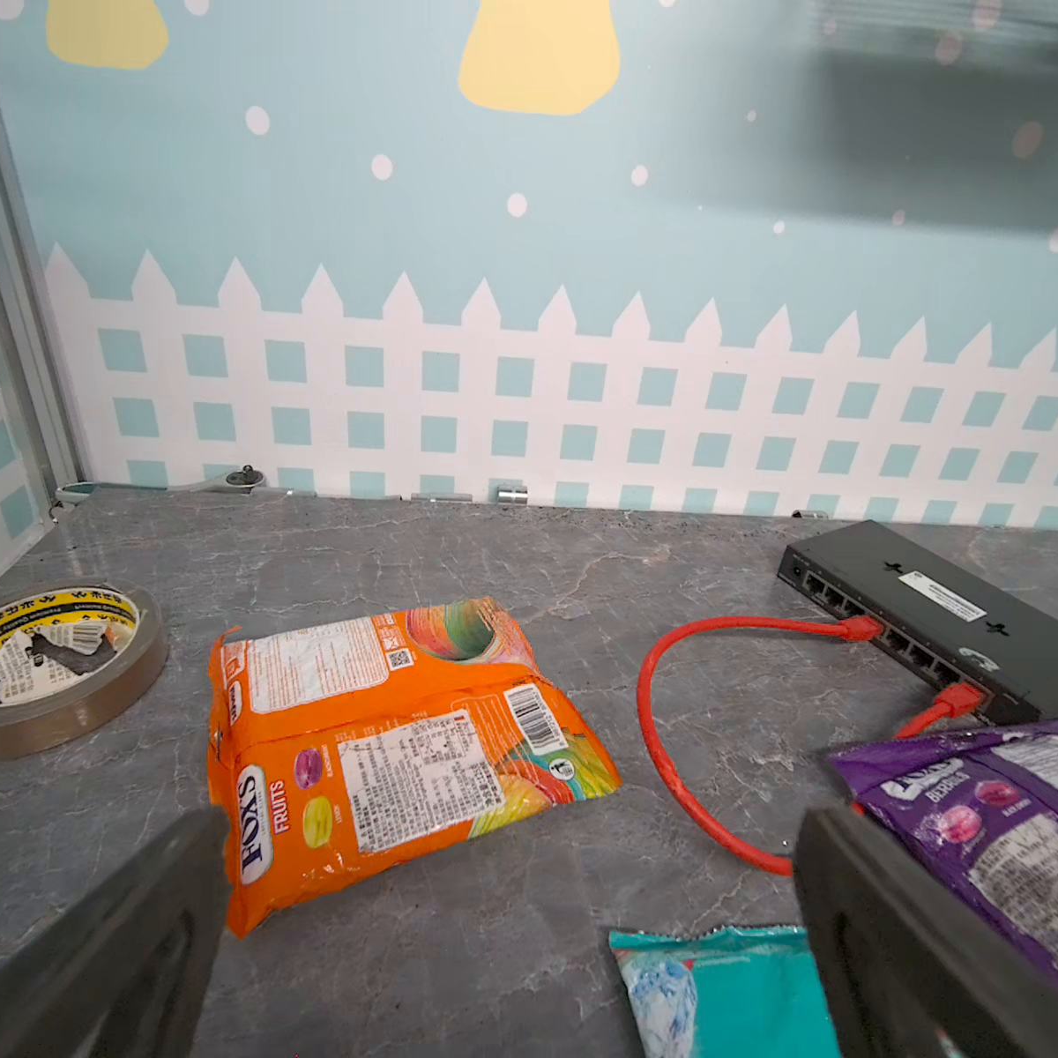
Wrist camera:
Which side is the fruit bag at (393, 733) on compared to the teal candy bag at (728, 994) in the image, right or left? Left
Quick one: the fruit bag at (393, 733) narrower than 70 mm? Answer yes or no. No
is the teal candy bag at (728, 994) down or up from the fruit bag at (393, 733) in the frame Down
